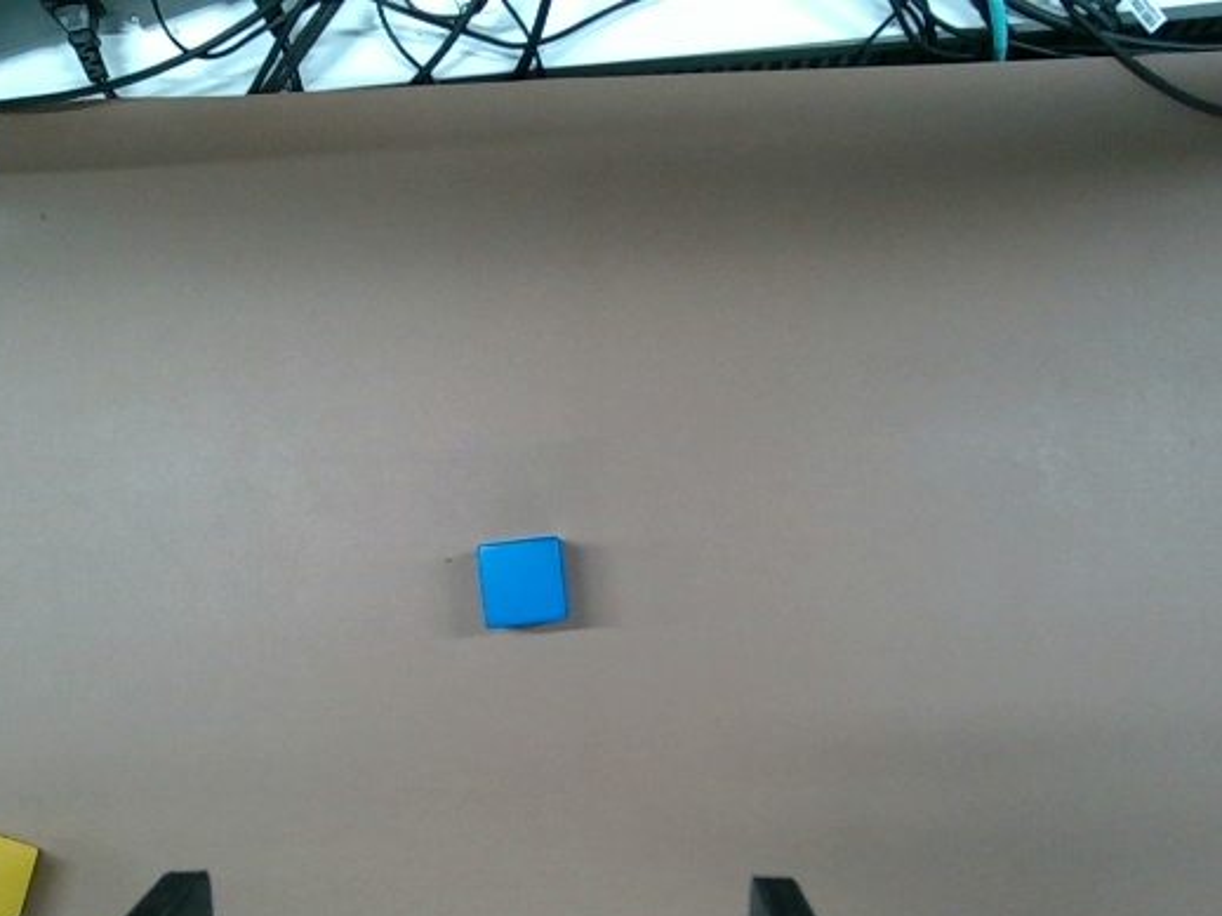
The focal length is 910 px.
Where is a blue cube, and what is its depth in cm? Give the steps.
Pixel: (523, 582)
Edges: (518, 541), (528, 627)
Apparent size = √((528 − 518)² + (627 − 541)²) = 87 px
Real size ≈ 5.1 cm
Depth = focal length × real size ÷ apparent size = 910 × 5.1 ÷ 87 = 53.3 cm
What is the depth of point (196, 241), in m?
0.594
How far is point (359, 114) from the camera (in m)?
0.589
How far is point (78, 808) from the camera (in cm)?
59.9
